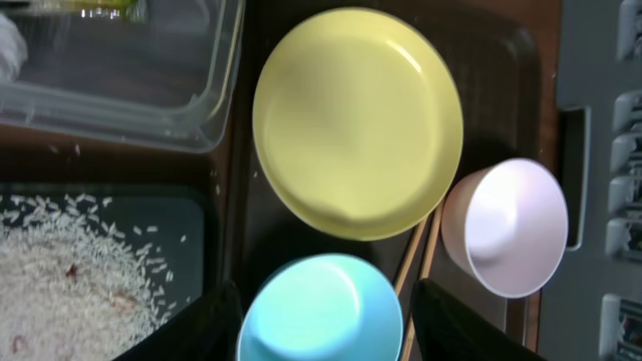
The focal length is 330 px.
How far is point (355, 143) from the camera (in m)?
0.279
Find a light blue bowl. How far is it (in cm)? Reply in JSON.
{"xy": [324, 316], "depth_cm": 27.0}
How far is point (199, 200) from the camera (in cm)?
23.9
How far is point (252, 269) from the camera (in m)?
0.252
